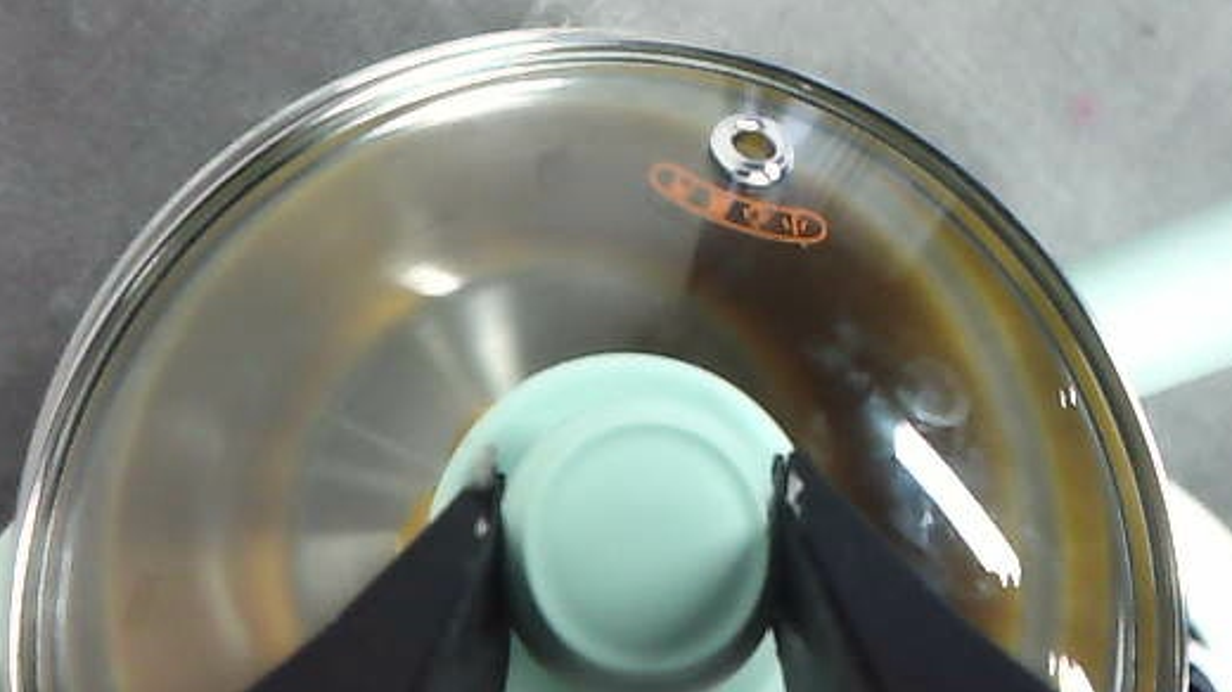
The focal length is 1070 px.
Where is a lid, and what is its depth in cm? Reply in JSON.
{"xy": [484, 214], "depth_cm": 16.1}
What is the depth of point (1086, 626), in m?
0.153
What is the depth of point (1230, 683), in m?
0.246
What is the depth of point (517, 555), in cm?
10.6
